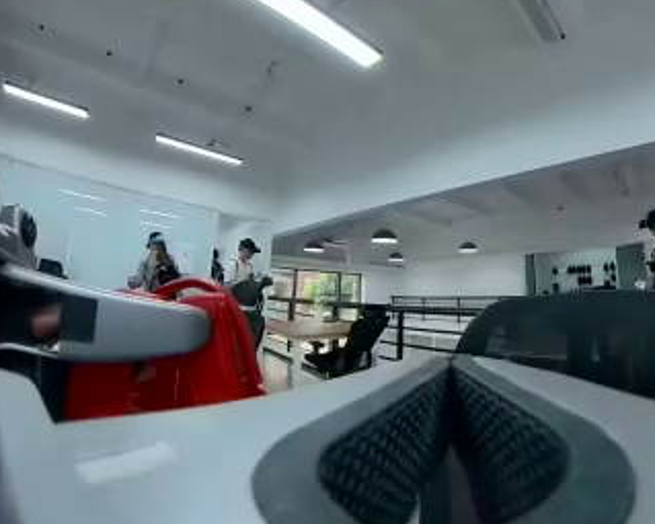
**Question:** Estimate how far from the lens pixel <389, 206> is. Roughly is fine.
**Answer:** Approx. 359 cm

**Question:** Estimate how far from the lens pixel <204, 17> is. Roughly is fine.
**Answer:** Approx. 280 cm

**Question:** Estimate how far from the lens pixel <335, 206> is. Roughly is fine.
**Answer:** Approx. 447 cm

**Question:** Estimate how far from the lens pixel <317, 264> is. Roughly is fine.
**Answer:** Approx. 587 cm

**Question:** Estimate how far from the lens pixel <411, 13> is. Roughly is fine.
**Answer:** Approx. 222 cm

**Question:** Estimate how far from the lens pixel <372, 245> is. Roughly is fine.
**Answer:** Approx. 538 cm

